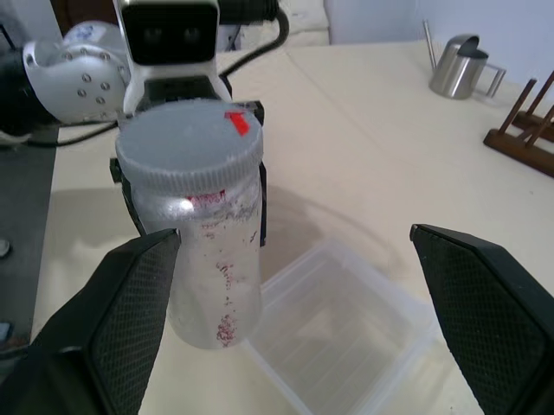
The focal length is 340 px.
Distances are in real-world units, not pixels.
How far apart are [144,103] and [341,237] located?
220 mm

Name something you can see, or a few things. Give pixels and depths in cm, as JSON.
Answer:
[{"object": "box", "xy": [342, 333], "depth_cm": 26.3}]

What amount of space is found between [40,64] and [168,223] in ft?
0.621

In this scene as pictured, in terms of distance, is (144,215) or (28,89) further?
(28,89)

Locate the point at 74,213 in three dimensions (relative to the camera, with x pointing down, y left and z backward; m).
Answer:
(0.008, 0.187, -0.329)

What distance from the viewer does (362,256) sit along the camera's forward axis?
12.49 inches

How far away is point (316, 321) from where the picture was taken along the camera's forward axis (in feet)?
0.880

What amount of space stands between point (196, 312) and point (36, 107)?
19.8 cm

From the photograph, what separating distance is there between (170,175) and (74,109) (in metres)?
0.189

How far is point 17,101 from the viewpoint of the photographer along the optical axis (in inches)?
9.21

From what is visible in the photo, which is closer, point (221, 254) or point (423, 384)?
point (221, 254)

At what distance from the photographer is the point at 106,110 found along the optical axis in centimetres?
24.8

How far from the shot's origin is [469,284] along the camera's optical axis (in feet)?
0.246

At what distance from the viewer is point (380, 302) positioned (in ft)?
0.930

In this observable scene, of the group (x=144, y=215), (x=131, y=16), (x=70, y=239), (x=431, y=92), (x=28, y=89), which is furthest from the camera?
(x=431, y=92)

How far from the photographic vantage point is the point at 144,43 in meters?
0.160

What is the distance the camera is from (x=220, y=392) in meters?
0.223

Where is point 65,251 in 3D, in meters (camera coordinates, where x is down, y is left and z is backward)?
(0.040, 0.176, -0.296)
